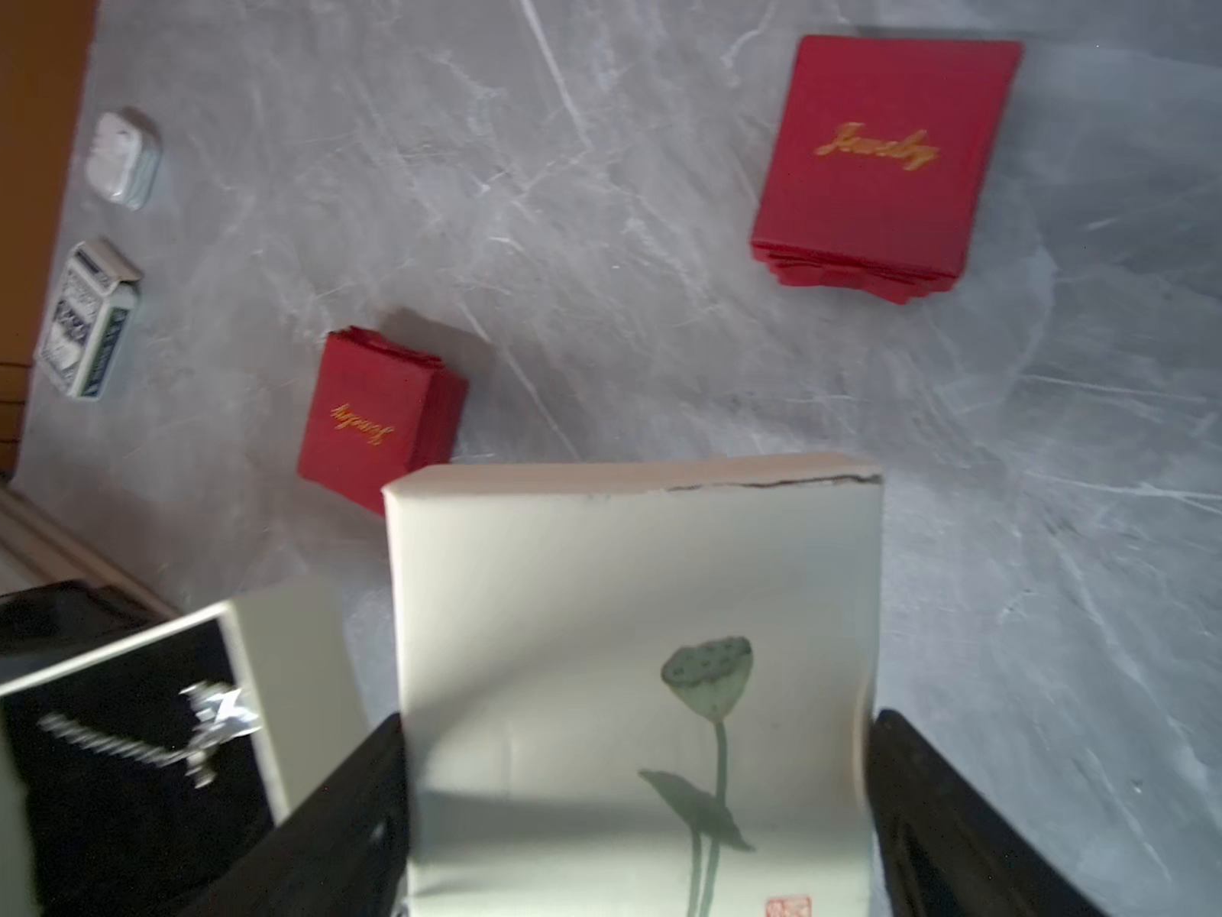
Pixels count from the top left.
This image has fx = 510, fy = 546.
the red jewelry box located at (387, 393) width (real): 0.088 metres
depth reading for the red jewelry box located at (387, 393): 0.291 metres
